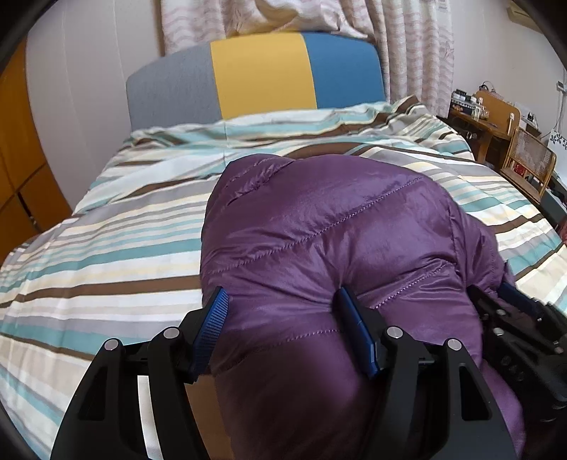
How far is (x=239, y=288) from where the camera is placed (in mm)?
116

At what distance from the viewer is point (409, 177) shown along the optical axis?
5.56 inches

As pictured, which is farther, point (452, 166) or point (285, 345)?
point (452, 166)

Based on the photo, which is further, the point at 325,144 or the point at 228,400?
the point at 325,144

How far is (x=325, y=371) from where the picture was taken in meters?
0.077

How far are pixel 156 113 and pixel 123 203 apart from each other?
0.588 meters

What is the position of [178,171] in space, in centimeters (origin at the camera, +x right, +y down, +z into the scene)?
(-21.9, -13.4, 39.8)

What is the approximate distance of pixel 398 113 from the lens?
0.695 meters

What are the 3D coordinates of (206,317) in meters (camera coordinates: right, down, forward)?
(-0.034, 0.035, 0.085)

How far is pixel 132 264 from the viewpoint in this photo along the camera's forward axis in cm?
20.8

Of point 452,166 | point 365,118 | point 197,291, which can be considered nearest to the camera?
point 197,291

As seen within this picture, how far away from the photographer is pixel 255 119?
70.9 centimetres

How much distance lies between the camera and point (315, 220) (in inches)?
5.05

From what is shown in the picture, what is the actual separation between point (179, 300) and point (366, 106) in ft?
3.222

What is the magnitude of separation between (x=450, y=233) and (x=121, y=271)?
324 millimetres

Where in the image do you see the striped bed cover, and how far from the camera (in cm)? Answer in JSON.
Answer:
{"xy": [106, 248], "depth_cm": 21.8}

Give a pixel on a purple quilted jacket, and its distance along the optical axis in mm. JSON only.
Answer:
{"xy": [337, 219], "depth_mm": 128}

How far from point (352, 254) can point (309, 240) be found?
0.083 feet

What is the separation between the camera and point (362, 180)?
0.141 meters
